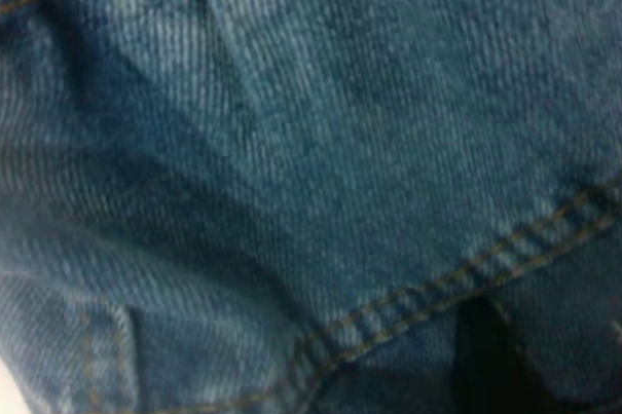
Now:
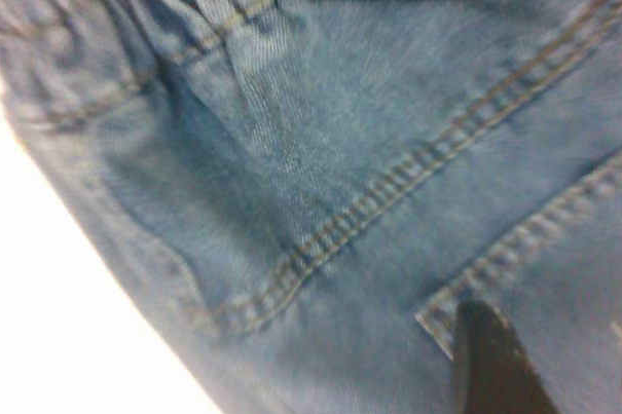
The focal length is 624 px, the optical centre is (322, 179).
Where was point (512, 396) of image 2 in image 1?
on the gripper
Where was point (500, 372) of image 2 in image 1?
on the gripper
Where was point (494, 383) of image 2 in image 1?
on the gripper
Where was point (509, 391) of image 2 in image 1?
on the gripper
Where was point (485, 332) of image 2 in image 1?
on the gripper
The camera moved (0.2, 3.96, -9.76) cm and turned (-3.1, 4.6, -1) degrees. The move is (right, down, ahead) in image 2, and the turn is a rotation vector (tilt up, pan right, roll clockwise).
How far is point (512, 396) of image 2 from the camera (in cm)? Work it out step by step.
Same point in image 1: it moves with the camera, so can't triangulate
Depth by eye ≈ 9.1 cm
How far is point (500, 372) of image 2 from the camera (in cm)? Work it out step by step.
Same point in image 1: it moves with the camera, so can't triangulate
Depth by eye ≈ 9.7 cm
